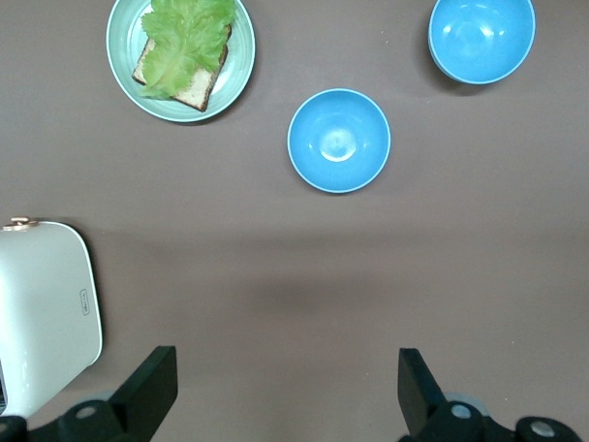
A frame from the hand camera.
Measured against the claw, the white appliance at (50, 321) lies left.
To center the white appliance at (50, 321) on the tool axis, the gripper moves 31.7 centimeters to the left and 9.7 centimeters down.
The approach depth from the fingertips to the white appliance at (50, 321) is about 29.1 centimeters.
